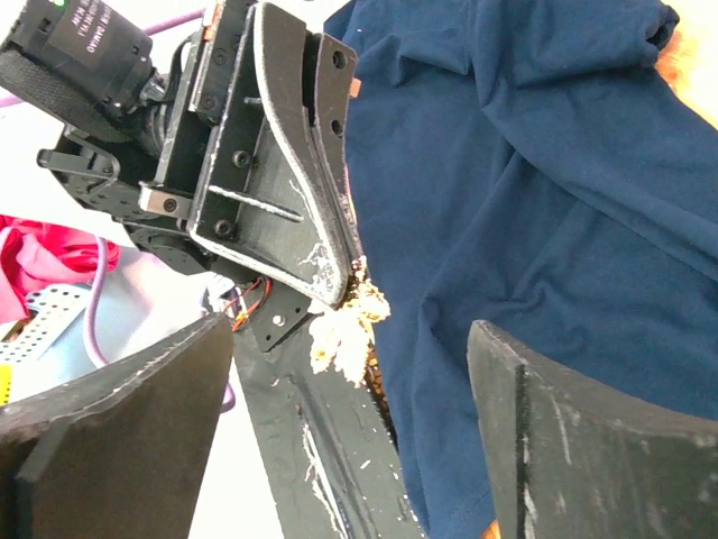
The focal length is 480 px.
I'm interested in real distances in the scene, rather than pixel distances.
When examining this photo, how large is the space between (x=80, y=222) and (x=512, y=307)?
0.34 metres

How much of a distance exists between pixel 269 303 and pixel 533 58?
11.91 inches

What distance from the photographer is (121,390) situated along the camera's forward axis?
0.09 m

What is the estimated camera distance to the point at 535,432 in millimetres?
87

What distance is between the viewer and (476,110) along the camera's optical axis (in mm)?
394

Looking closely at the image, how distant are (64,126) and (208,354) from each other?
231 millimetres

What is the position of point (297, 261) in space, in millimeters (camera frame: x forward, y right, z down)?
(175, -22, -3)

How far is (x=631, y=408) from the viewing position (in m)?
0.08

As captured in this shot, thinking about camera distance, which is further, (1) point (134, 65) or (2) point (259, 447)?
(2) point (259, 447)

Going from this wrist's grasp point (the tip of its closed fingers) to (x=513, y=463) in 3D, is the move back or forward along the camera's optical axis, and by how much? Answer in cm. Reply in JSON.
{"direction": "back", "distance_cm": 4.8}

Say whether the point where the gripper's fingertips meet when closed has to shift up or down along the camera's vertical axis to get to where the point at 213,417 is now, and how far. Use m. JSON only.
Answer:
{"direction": "down", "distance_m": 0.023}

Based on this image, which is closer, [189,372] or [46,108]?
[189,372]

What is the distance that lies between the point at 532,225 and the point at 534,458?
0.26m

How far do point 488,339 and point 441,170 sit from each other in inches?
11.58

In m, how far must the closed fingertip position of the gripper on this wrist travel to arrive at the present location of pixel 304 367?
0.28

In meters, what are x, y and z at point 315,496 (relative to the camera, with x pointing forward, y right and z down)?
(0.358, -0.032, 0.169)

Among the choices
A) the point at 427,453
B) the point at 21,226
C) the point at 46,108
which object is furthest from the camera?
the point at 21,226

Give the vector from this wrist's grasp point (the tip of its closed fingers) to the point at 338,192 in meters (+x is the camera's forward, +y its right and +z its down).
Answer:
(0.030, -0.004, -0.046)

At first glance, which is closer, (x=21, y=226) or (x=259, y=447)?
(x=259, y=447)

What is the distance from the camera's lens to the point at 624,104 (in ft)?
1.01

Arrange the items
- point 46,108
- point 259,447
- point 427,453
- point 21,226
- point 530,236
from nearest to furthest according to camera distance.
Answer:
1. point 46,108
2. point 427,453
3. point 530,236
4. point 259,447
5. point 21,226

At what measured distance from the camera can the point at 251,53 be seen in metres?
0.19

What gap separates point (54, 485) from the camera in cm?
6.7

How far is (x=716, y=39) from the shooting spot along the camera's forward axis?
300 mm

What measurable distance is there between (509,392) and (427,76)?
1.302 ft

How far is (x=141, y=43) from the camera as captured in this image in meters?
0.23

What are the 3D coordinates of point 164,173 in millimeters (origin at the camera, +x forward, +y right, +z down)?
(199, -80, -40)
